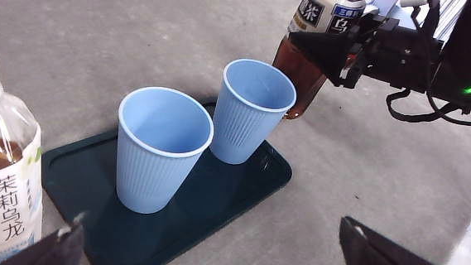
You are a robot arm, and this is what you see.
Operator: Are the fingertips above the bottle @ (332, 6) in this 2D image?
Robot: No.
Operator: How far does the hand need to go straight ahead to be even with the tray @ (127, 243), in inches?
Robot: About 7.7 in, forward only.
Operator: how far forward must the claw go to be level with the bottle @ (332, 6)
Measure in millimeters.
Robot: The bottle @ (332, 6) is 347 mm ahead.
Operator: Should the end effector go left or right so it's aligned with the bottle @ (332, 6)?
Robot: That's right.
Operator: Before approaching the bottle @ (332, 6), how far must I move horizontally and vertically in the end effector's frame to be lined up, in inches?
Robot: It's 5.3 in right and 2.5 in up.
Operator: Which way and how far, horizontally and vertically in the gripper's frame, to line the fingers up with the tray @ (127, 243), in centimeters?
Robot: It's 8.1 cm left and 14.5 cm down.
